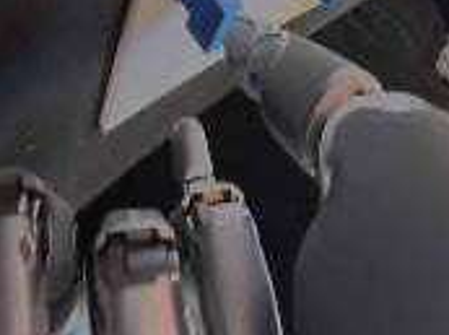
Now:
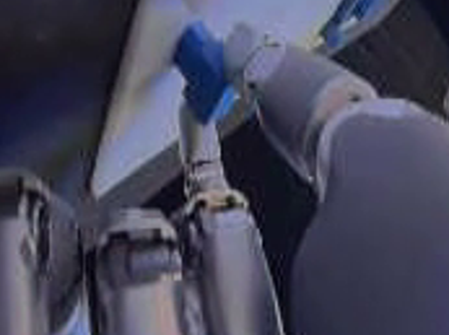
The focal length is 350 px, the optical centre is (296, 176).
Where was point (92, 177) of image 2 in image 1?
[99, 115]
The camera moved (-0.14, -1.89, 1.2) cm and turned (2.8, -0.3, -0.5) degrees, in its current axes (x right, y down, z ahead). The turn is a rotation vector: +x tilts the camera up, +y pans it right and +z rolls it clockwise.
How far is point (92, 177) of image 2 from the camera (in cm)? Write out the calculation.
In image 1: (99, 115)
Lens distortion: too large to triangulate
Estimated depth: about 15.6 cm
